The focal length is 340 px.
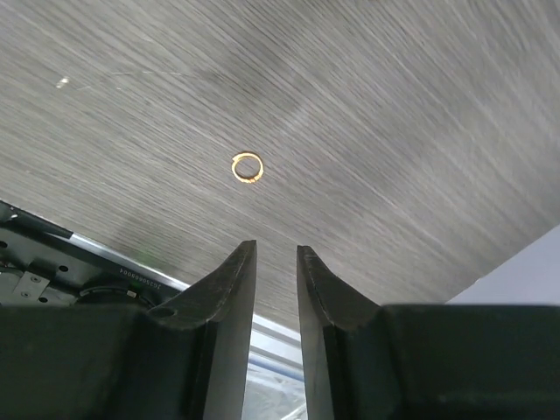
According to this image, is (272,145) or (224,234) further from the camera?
(224,234)

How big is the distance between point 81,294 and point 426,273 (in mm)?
284

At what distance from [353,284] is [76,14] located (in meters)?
0.269

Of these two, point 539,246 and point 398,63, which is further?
point 539,246

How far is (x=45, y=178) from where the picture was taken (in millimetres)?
215

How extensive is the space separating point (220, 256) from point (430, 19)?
0.684ft

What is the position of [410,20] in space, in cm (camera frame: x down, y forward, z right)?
(-10.3, 18.5, 7.1)

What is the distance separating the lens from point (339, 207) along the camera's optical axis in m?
0.253

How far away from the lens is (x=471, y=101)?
0.709ft

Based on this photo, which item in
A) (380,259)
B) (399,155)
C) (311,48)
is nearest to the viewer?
(311,48)

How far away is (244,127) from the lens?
0.210m

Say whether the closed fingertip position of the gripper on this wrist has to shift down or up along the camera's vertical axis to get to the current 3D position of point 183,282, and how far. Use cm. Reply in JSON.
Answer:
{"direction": "down", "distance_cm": 4.1}

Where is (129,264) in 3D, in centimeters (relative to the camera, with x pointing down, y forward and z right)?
(4.3, 26.4, -11.7)

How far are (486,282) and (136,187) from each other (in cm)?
31.4

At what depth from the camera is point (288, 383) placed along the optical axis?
38.0 cm

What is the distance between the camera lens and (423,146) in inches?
9.10

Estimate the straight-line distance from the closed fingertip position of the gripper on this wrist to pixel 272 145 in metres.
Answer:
0.091

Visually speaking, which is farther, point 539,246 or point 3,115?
point 539,246

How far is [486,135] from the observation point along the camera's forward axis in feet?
0.758

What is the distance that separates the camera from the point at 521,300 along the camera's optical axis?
309 mm

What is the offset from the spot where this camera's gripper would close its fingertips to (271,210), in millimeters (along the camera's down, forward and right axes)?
(-17, 98, -4)

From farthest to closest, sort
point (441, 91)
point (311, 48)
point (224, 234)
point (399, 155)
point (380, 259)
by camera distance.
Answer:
point (380, 259), point (224, 234), point (399, 155), point (441, 91), point (311, 48)

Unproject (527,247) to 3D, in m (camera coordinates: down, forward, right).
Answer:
(0.033, 0.300, 0.218)

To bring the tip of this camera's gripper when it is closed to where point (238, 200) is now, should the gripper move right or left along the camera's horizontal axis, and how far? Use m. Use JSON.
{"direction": "left", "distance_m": 0.027}

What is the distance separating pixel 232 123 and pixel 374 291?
20.0 centimetres

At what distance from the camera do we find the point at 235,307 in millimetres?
87

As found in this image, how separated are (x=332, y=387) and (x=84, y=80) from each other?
0.651ft
